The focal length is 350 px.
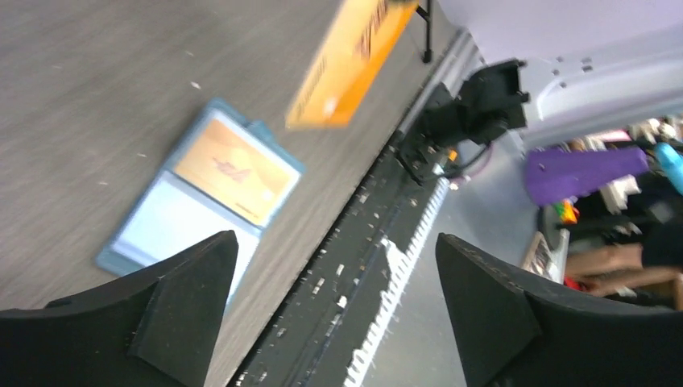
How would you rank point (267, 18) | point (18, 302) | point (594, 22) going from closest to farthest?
point (18, 302)
point (267, 18)
point (594, 22)

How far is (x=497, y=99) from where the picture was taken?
16.49 inches

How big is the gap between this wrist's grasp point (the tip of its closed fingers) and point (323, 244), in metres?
0.23

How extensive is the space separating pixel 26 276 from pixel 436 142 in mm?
471

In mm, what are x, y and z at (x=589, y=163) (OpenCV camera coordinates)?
(503, -64, 700)

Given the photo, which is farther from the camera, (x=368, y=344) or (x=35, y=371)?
(x=368, y=344)

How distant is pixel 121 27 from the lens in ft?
0.90

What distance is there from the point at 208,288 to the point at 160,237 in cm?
16.5

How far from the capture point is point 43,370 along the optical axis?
56 millimetres

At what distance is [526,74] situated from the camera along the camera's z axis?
0.41 m

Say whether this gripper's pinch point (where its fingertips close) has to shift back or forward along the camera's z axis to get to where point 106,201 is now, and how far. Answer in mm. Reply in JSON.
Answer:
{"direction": "forward", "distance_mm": 98}

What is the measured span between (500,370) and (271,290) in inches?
10.18

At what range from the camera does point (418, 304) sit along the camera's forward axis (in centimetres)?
45.4

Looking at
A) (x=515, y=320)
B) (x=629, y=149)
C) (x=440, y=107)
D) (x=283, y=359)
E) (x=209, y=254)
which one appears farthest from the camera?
(x=629, y=149)

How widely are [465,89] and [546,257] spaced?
483 mm

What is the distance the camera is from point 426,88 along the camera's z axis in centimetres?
56.3

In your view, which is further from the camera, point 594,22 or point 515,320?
point 594,22

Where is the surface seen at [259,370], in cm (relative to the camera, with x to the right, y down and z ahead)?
(-7.1, 15.3, 30.1)

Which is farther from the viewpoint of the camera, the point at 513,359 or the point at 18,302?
the point at 18,302

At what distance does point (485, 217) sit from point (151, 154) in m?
0.54

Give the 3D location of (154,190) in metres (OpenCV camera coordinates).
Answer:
(-0.140, -0.003, 0.258)

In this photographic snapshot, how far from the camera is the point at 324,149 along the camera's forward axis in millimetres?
395

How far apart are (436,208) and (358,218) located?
0.16m

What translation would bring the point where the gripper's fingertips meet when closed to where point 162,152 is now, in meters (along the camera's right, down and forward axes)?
(-0.141, -0.052, 0.129)

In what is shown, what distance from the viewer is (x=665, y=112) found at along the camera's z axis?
618 millimetres

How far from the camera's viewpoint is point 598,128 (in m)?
0.69

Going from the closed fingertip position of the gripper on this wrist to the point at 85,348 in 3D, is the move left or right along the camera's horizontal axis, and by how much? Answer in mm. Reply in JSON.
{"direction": "left", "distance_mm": 42}
